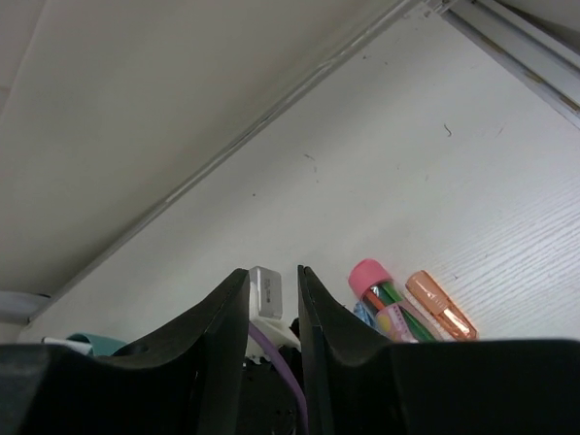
Along the camera's viewing axis, the point at (482,156) is 423 mm out.
The point at (493,258) sits 375 mm from the camera.
Measured from the camera, the point at (295,53) is 623 mm away.
The point at (344,58) and the point at (493,258) sit about 400 mm from each other.
